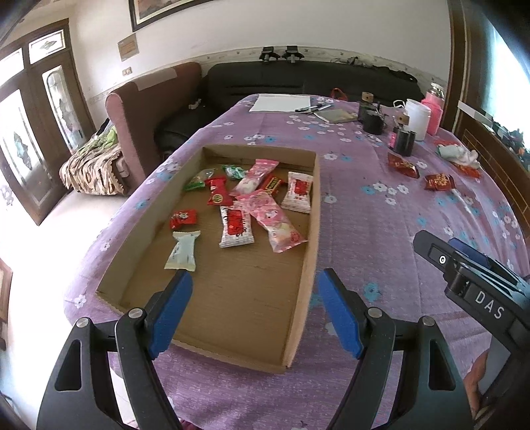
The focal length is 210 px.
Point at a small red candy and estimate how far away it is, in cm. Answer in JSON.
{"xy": [183, 219], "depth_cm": 24.9}
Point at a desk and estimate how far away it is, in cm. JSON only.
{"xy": [380, 231], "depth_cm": 23.0}
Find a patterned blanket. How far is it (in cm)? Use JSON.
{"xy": [92, 168], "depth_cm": 132.7}
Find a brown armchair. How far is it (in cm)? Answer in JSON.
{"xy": [149, 109], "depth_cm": 108.6}
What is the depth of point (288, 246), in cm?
21.3
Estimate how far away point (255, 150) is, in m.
0.32
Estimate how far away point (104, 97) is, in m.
1.80
